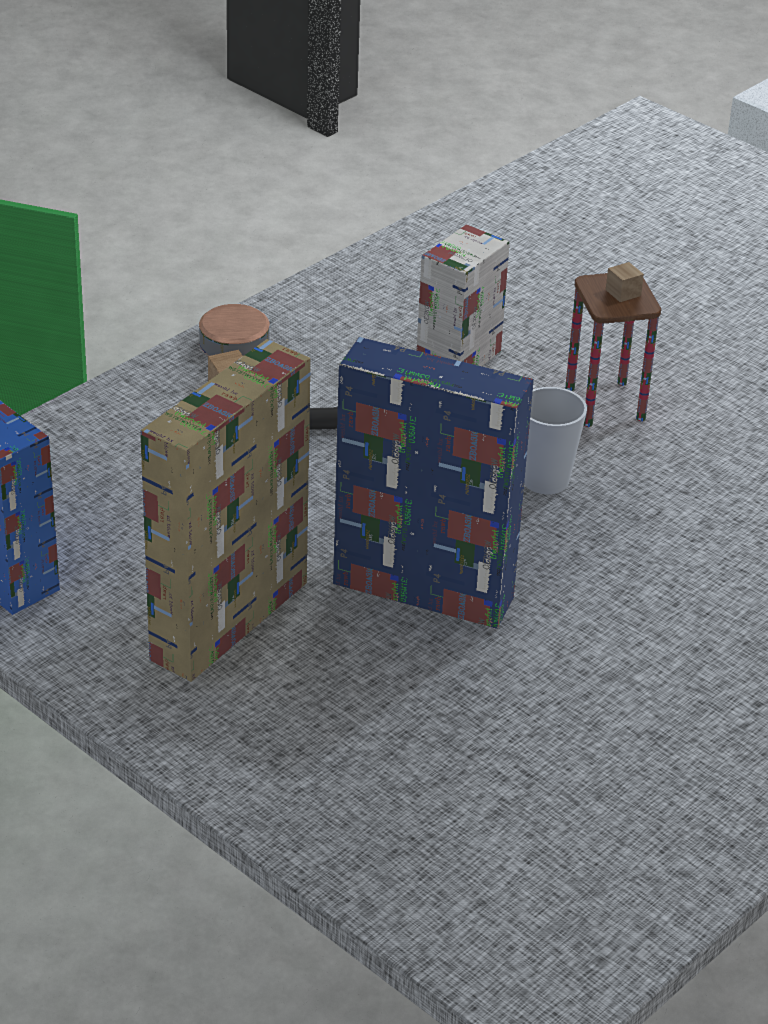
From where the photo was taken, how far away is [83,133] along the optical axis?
4773mm

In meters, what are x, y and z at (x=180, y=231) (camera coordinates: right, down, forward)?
(-0.403, -0.555, 4.474)

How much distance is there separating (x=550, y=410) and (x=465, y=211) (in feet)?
1.868

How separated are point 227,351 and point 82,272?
1702mm

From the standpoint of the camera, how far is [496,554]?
90.42 inches

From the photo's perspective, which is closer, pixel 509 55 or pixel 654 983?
pixel 654 983

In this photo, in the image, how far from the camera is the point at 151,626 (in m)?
2.266

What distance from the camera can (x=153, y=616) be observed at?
7.401ft

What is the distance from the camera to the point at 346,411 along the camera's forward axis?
2.260 m

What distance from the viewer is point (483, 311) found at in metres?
2.681

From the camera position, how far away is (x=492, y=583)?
232.1cm

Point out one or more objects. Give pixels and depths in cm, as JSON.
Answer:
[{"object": "can", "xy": [232, 329], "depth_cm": 271.8}]

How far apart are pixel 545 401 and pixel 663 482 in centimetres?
16.7

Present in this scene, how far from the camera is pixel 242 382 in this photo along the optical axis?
7.171 ft

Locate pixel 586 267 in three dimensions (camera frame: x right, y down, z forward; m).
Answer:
(0.262, -0.316, 2.923)

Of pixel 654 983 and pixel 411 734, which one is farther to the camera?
pixel 411 734

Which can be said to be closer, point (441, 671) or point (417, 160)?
point (441, 671)

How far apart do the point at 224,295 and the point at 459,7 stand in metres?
1.364
